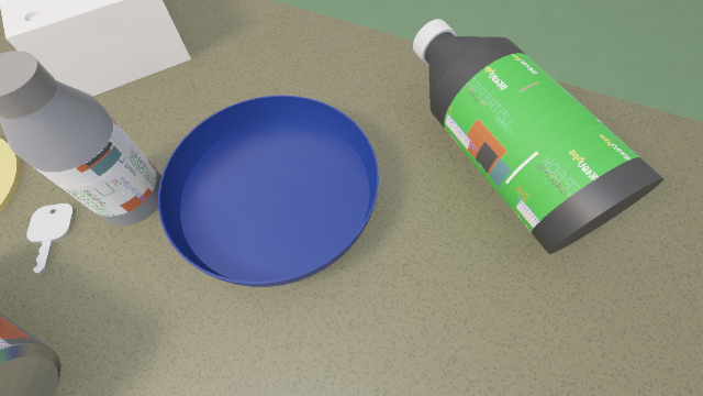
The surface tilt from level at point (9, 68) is 0°.
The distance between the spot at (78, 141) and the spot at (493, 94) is 23 cm.
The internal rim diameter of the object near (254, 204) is 14 cm.
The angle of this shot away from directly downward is 29°.
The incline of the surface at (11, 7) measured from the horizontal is 0°.
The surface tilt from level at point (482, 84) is 34°.
